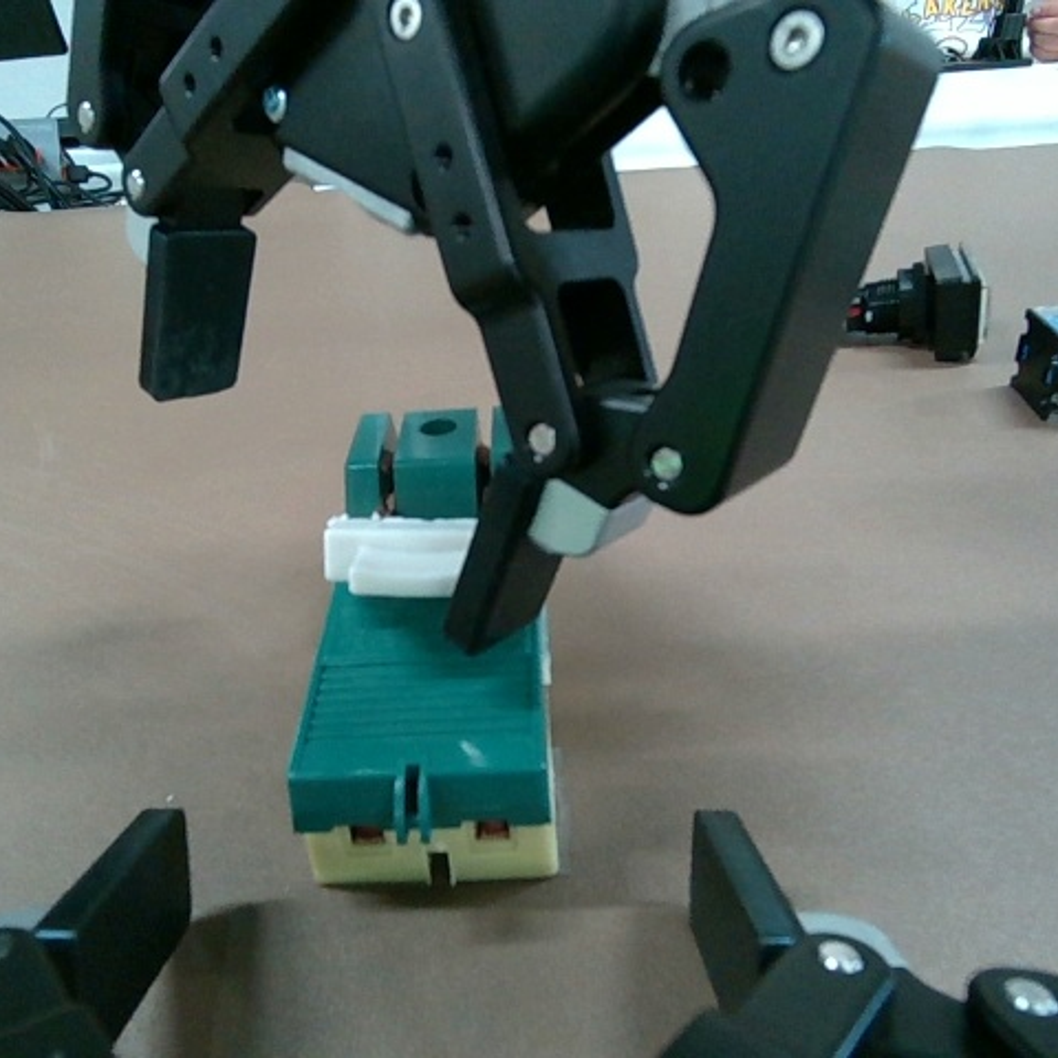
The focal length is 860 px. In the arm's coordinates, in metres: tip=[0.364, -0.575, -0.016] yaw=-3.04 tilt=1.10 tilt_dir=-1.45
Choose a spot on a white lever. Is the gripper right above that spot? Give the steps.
White lever: pixel (400, 554)
Going straight down, the gripper lands at: (438, 861)
Gap right in the image ≈ -0.004 m
Gap up in the image ≈ 0.029 m
Image right, in the arm's axes = (cos(yaw), sin(yaw)) = (cos(-3.04), sin(-3.04)) = (-0.995, -0.101)
Image up, in the arm's axes = (-sin(yaw), cos(yaw)) = (0.101, -0.995)
Move = gap right · image right + gap up · image up = -0.004 · (-0.995, -0.101) + 0.029 · (0.101, -0.995) = (0.007, -0.028) m
Target = tip + move = (0.364, -0.575) + (0.007, -0.028) = (0.371, -0.603) m
Length of the move = √(0.007² + (-0.028)²) = 0.029 m
Lined up (within 0.02 m)? 0.029 ≥ 0.02, so no
